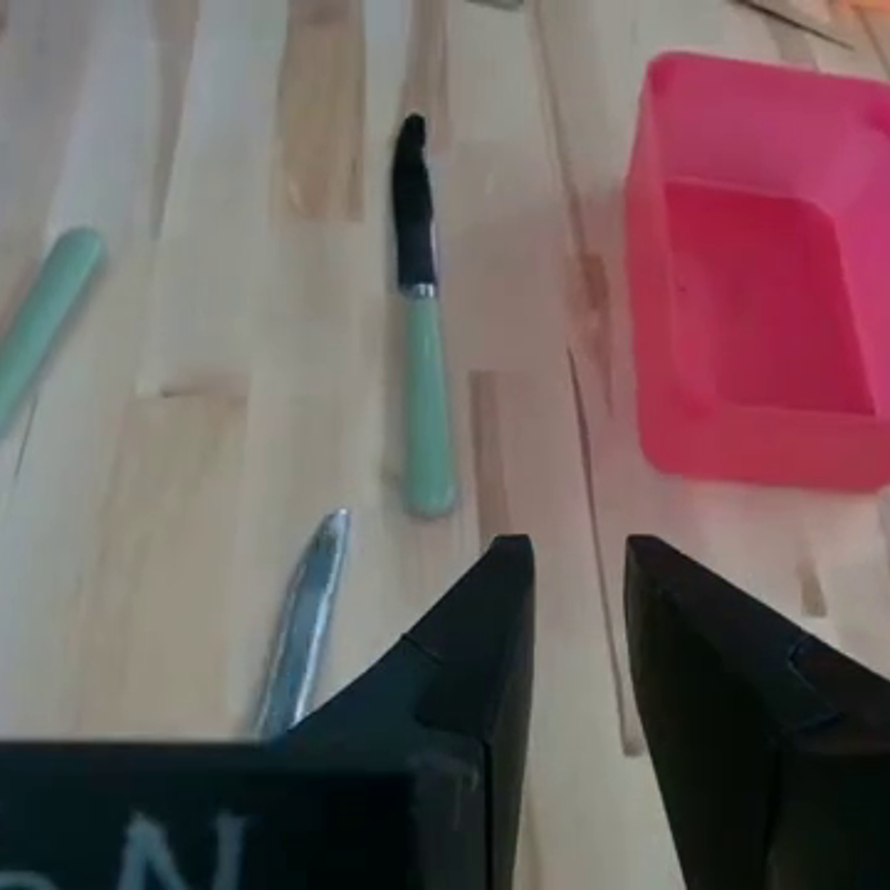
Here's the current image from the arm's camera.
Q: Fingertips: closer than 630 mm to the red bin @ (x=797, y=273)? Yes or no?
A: Yes.
